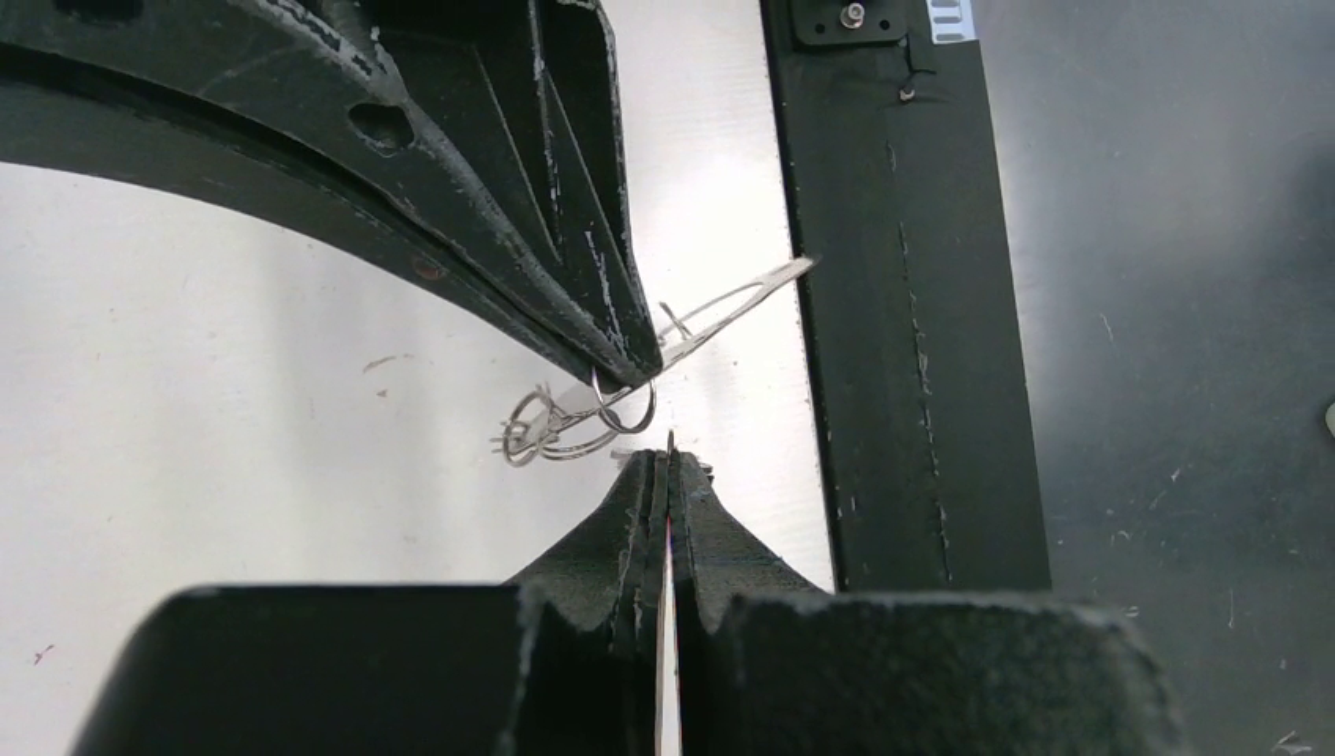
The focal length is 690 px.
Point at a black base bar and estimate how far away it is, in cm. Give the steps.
Position in the image: (899, 315)
Edge pixels: (801, 307), (1011, 280)
Size in pixels = √((1011 - 801)² + (307 - 280)²) = 212 px
True size ≈ 13.2 cm
Distance from the camera = focal length × true size / size in pixels = 690 × 13.2 / 212 = 43.0 cm
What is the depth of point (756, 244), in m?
0.392
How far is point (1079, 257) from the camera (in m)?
0.420
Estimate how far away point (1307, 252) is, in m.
0.444
